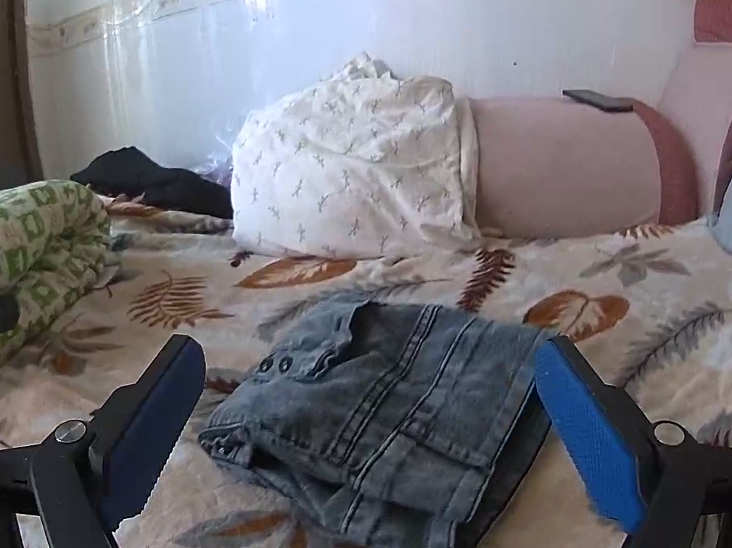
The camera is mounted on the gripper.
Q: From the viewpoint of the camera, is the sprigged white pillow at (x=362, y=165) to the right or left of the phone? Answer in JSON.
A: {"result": "left"}
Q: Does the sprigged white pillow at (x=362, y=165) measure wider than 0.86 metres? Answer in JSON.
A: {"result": false}
